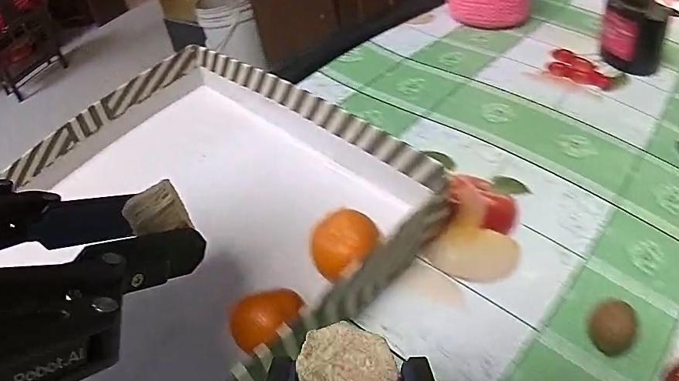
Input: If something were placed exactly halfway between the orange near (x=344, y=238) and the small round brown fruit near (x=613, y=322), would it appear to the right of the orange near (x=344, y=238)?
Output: yes
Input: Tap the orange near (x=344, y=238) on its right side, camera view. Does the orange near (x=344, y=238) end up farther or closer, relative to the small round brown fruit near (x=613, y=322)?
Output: farther
